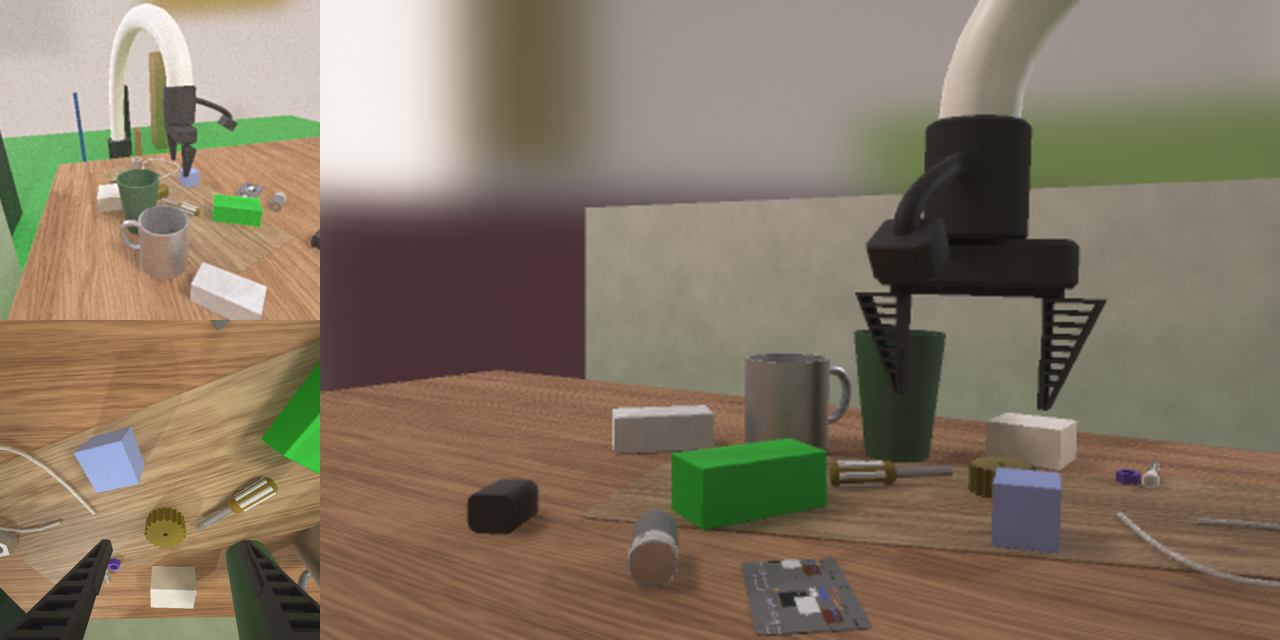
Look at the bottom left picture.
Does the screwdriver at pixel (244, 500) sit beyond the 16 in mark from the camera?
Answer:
No
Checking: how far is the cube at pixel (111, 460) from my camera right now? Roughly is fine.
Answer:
About 5 in
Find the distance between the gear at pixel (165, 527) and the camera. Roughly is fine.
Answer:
About 8 in
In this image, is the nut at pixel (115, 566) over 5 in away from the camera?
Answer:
Yes
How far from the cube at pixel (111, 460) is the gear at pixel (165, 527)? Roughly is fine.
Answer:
About 4 in
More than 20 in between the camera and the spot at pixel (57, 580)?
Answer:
No
